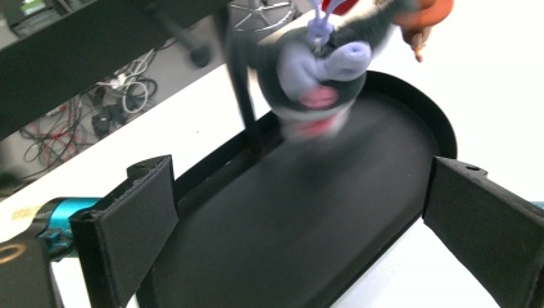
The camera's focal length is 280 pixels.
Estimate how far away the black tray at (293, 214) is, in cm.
23.6
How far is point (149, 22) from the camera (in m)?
0.111
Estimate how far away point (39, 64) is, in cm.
9.8
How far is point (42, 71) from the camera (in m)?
0.100
